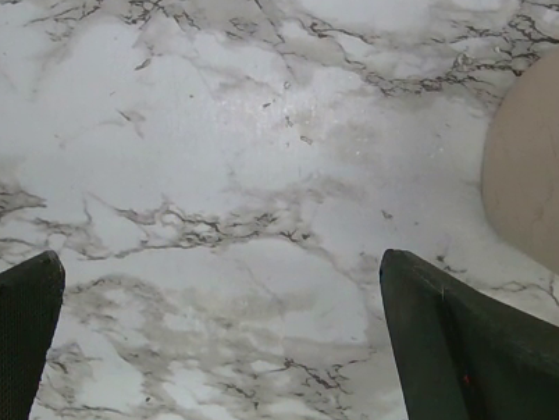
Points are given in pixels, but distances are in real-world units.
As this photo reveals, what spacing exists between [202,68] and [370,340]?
0.523ft

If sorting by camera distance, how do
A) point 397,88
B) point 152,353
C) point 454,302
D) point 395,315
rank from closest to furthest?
point 454,302 < point 395,315 < point 397,88 < point 152,353

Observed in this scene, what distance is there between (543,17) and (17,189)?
275mm

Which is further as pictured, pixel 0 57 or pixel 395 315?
pixel 0 57

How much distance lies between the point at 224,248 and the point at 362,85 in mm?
105

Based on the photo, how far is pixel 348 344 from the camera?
0.278m

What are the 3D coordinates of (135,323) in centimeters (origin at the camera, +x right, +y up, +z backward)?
(-7.6, -6.0, -28.6)

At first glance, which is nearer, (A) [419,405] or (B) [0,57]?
(A) [419,405]

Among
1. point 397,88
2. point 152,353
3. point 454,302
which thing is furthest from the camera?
point 152,353

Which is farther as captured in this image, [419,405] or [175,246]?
[175,246]

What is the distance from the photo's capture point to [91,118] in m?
0.277

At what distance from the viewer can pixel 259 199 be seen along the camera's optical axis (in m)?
0.274

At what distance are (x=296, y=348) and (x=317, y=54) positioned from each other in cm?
14.7

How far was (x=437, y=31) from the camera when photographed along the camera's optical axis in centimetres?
25.9

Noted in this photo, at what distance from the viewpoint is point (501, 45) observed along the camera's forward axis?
0.257m

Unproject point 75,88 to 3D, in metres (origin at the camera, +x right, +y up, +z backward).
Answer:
(-0.106, 0.063, -0.276)

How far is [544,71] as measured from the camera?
0.220 meters

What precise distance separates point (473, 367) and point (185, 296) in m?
0.205

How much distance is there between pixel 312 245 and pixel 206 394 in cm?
9.7

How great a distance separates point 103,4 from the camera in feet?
0.888

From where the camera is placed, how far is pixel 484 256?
0.879ft

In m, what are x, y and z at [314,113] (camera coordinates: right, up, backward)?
(0.017, 0.047, -0.267)

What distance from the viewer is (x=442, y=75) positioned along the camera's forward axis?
261 millimetres
